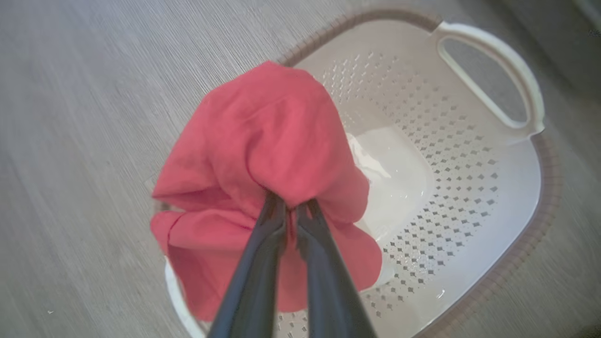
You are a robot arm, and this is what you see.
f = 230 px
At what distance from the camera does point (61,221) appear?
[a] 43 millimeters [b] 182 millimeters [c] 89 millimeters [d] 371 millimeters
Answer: d
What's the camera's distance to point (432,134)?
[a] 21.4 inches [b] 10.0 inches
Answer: b
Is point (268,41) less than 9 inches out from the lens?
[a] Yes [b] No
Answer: b
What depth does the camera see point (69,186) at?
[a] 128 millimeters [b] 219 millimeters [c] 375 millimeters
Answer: c
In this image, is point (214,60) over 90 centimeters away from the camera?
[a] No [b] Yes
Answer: a
